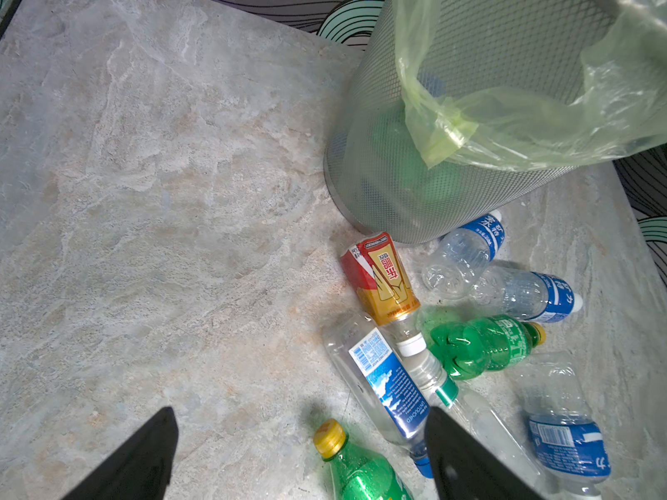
From the camera's point of view, which way should the gripper move to get away from the green bottle at 482,344, left or right?
A: right
B: left
=> B
In a horizontally flipped, selfie-style version of this photo, is the green bottle at 482,344 on the right or left?
A: left
B: right
=> A
